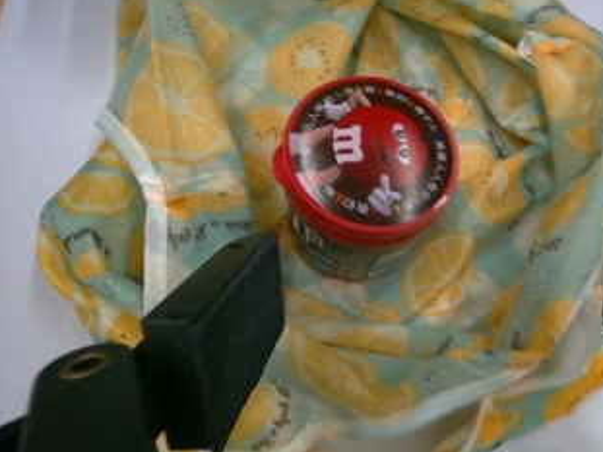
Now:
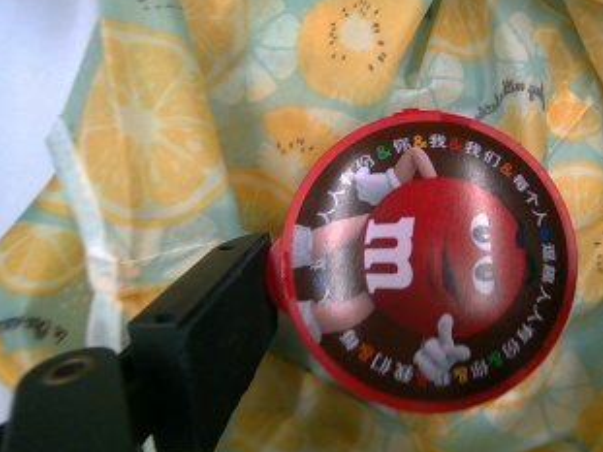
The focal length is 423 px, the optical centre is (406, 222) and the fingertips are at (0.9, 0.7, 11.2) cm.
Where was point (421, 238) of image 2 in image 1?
[366, 136]
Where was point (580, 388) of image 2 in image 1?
[492, 293]
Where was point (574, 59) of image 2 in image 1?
[456, 76]
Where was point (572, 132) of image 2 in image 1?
[462, 123]
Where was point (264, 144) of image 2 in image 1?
[246, 134]
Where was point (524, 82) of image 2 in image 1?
[423, 86]
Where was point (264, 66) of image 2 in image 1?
[244, 83]
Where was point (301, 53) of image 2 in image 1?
[270, 73]
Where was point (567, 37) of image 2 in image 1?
[449, 64]
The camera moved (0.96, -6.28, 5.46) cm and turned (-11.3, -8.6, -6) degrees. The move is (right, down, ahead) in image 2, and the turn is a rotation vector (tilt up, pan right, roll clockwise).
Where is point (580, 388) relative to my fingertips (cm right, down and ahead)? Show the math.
Match in image 1: (492, 293)
Lens distortion: small
Corrected for the turn = (492, 293) rotated by (11.3, 8.6, 6) degrees = (555, 222)
Disparity in y = 222 - 388 = -166 px
Pixels from centre = 222 - 222 = 0 px
Depth = (focal length * move down - pixels from centre * move ahead) / disparity = (423 * (-6.28) - 0 * 5.46) / (-166) = (-2656.44 - 0) / (-166) = -2656.44 / (-166) = 16.0 cm
Right of the camera = (x - centre x) * depth / focal length = (580 - 406) * 16.0 / 423 = 6.6 cm
Down from the camera = (y - centre y) * depth / focal length = (388 - 222) * 16.0 / 423 = 6.3 cm
From the fingertips = (right, down, depth) - fingertips = (6.6, 6.3, 16.0) - (0.9, 0.7, 11.2) = (5.7, 5.6, 4.8) cm
If I closed now, would that point be between the fingertips? no
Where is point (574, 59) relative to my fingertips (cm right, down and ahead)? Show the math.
Match in image 1: (456, 76)
Lens distortion: small
Corrected for the turn = (456, 76) rotated by (11.3, 8.6, 6) degrees = (552, -22)
Disparity in y = -22 - 59 = -81 px
Pixels from centre = -22 - 222 = -244 px
Depth = (focal length * move down - pixels from centre * move ahead) / disparity = (423 * (-6.28) - (-244) * 5.46) / (-81) = (-2656.44 - (-1332.24)) / (-81) = -1324.2 / (-81) = 16.3 cm
Right of the camera = (x - centre x) * depth / focal length = (574 - 406) * 16.3 / 423 = 6.5 cm
Down from the camera = (y - centre y) * depth / focal length = (59 - 222) * 16.3 / 423 = -6.3 cm
From the fingertips = (right, down, depth) - fingertips = (6.5, -6.3, 16.3) - (0.9, 0.7, 11.2) = (5.6, -7.0, 5.1) cm
If I closed now, would that point be between the fingertips? no
